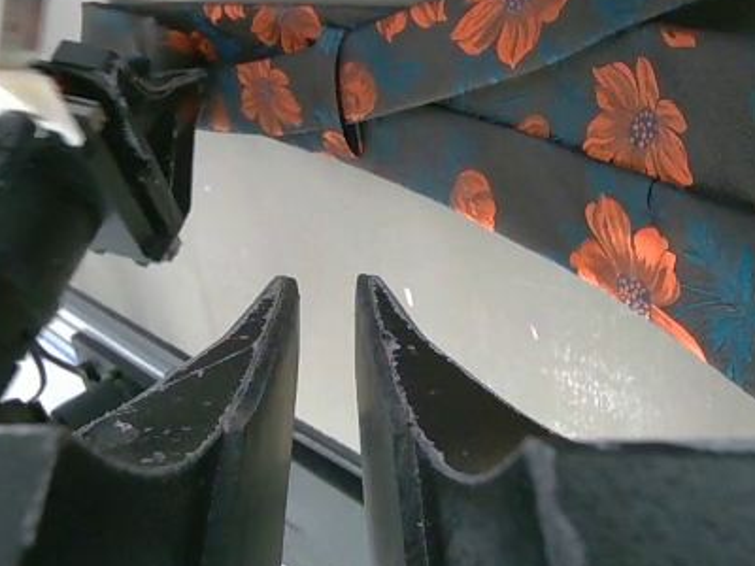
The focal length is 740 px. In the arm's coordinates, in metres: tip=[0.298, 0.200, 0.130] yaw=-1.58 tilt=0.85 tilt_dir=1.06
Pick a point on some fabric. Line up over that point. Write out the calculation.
Fabric: pixel (638, 102)
Going straight down, the gripper lands at: (560, 152)
Offset right in the picture ~ 0.021 m
Offset up in the picture ~ 0.022 m
Picture right, in the arm's axes = (cos(yaw), sin(yaw)) = (cos(-1.58), sin(-1.58)) = (-0.009, -1.000)
Picture up, in the arm's axes = (-sin(yaw), cos(yaw)) = (1.000, -0.009)
Move = offset right * picture right + offset up * picture up = 0.021 * (-0.009, -1.000) + 0.022 * (1.000, -0.009) = (0.022, -0.021) m
New position = tip + move = (0.298, 0.200) + (0.022, -0.021) = (0.320, 0.179) m
Distance to move = sqrt(0.022**2 + (-0.021)**2) = 0.030 m
Lined up before the move (within 0.02 m)? 0.030 >= 0.02, so no
